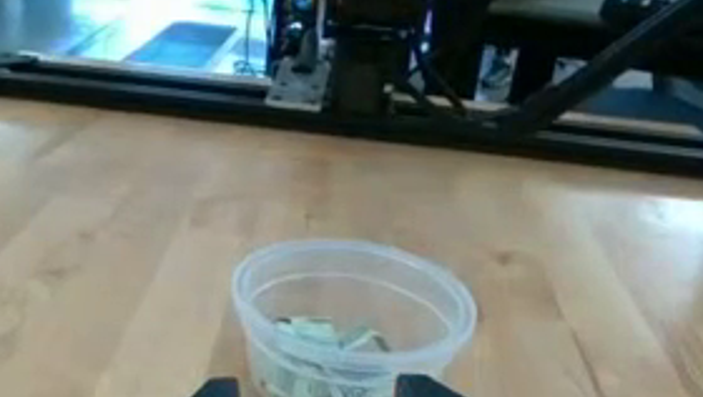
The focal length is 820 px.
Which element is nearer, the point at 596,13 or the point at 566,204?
the point at 566,204

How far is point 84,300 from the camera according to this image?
1.379 ft

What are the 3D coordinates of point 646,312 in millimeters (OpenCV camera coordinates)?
(170, 68, 497)

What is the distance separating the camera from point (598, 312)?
489 mm

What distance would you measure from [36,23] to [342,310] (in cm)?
382.8

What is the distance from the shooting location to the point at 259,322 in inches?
12.68

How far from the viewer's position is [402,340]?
394 millimetres

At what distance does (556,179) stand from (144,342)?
1.371ft

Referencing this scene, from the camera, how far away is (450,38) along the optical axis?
1134 millimetres

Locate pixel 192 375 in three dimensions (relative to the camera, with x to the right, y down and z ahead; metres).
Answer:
(-0.075, 0.083, 0.373)

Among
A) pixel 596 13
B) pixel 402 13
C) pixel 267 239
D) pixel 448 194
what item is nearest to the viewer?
pixel 267 239

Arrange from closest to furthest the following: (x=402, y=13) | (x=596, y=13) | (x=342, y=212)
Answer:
(x=342, y=212) → (x=402, y=13) → (x=596, y=13)

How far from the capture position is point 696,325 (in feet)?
1.61

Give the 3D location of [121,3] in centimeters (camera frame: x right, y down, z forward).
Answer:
(-122.1, -103.0, 425.8)

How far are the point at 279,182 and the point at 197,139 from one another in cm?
10.7

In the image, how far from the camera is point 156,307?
0.42m

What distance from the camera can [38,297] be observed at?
41.6 cm

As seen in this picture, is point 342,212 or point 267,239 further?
point 342,212

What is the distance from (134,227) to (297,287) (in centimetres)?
16.2

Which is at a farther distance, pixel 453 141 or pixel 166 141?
pixel 453 141

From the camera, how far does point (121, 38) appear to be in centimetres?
365.4

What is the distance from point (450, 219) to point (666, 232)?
15.9cm

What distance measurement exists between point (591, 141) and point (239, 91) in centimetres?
31.9
